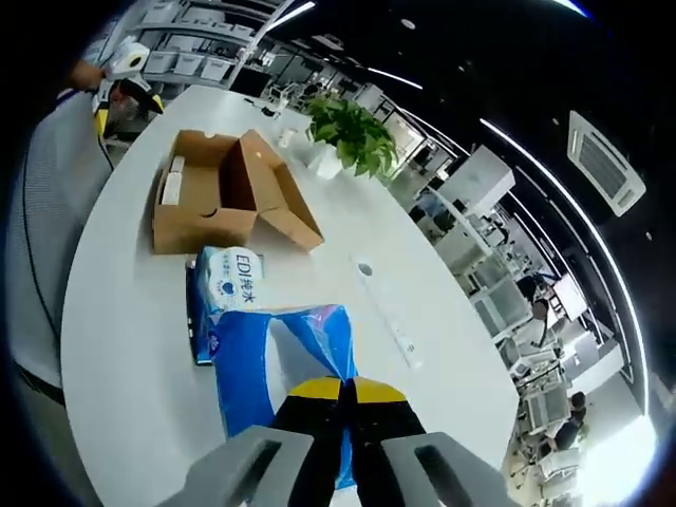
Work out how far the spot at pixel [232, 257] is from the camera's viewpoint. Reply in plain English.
The camera is separated from the spot at pixel [232, 257] by 10 inches.
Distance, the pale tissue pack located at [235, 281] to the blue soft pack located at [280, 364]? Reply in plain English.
The distance separating the pale tissue pack located at [235, 281] and the blue soft pack located at [280, 364] is roughly 6 inches.
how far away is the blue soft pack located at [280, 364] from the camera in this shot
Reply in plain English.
From the viewpoint of this photo, the blue soft pack located at [280, 364] is 4 inches away.
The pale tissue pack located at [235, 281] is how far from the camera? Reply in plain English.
From the lens, the pale tissue pack located at [235, 281] is about 9 inches away.
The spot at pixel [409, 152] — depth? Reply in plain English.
Relative to the camera, the spot at pixel [409, 152] sits at a depth of 233 inches.
